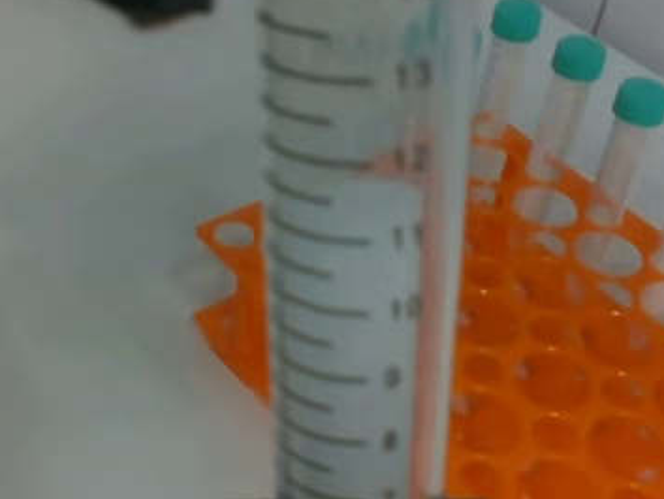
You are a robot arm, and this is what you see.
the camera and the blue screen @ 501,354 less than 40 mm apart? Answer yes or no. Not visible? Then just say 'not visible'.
not visible
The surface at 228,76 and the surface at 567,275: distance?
253 mm
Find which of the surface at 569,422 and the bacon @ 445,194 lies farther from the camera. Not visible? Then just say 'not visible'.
not visible
